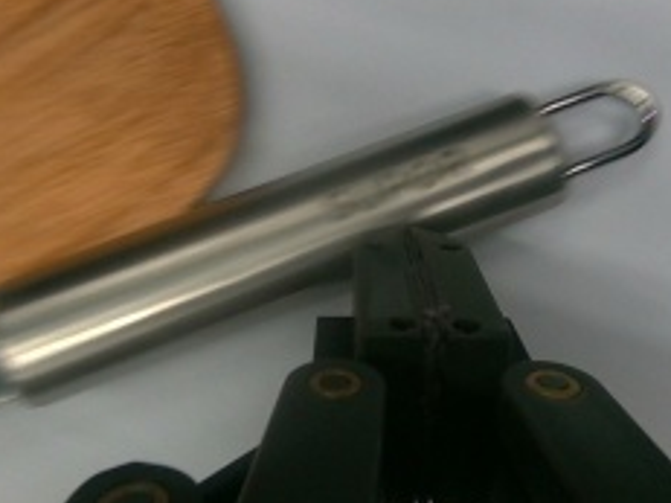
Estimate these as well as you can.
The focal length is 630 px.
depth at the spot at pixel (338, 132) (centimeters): 16
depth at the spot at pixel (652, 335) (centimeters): 15
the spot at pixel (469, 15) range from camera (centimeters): 16
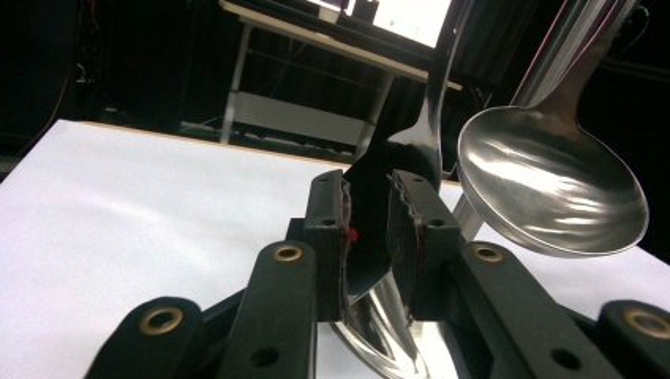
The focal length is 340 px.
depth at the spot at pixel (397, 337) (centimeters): 20
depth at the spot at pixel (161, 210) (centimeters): 25
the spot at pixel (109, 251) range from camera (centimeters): 20
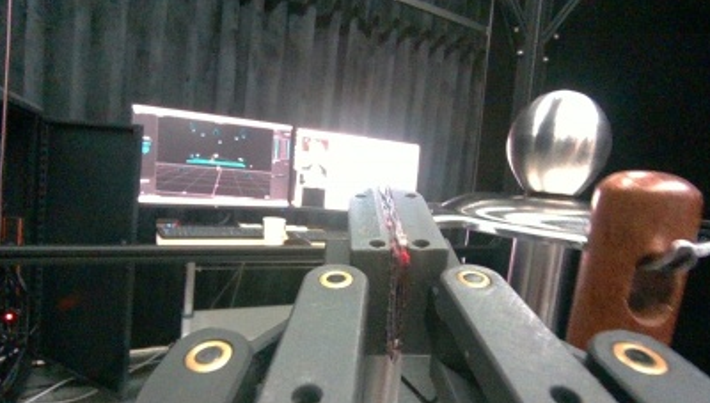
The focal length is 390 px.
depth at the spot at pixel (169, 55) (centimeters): 169
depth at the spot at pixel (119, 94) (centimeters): 162
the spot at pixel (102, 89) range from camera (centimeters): 159
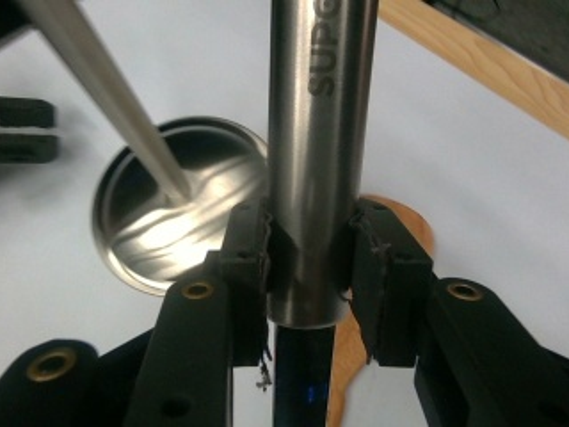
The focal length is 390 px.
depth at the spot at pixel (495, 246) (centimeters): 26
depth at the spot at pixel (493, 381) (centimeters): 5
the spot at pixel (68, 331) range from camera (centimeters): 26
